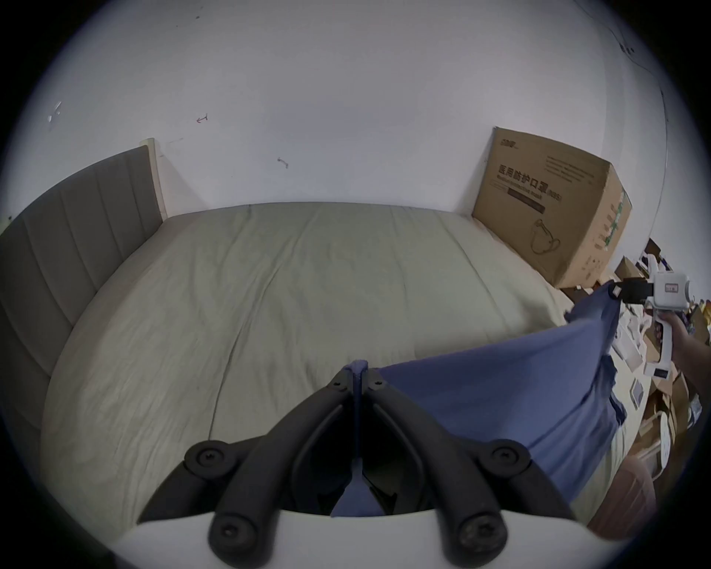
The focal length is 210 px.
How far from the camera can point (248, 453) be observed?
0.046 metres

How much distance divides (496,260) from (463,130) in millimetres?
606

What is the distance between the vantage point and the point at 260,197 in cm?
75.8

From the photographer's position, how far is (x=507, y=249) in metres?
0.679

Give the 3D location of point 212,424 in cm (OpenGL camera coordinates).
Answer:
(-17.6, -17.2, -18.2)

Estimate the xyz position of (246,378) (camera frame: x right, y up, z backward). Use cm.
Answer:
(-14.8, -12.5, -24.2)

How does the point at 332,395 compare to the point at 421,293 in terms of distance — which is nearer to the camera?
the point at 332,395

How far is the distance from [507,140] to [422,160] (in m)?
0.431

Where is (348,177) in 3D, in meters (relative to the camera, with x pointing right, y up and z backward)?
(-0.030, 0.432, -0.775)

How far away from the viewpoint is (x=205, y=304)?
33.0 centimetres

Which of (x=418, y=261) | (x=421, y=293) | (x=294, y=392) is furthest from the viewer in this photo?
(x=418, y=261)

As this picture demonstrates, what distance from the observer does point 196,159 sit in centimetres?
58.2

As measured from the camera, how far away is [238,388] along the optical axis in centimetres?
22.9

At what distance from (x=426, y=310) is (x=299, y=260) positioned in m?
0.293

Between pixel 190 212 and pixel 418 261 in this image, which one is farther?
pixel 190 212

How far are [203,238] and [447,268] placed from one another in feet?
2.296

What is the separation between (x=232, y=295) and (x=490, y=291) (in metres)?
0.566

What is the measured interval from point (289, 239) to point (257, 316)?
0.276 m

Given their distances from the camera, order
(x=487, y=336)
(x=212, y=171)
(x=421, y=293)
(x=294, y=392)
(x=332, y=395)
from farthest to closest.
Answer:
(x=212, y=171)
(x=421, y=293)
(x=487, y=336)
(x=294, y=392)
(x=332, y=395)

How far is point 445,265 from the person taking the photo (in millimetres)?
514

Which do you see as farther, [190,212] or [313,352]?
[190,212]

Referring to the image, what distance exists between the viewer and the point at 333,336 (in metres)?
0.316

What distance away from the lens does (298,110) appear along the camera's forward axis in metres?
0.572
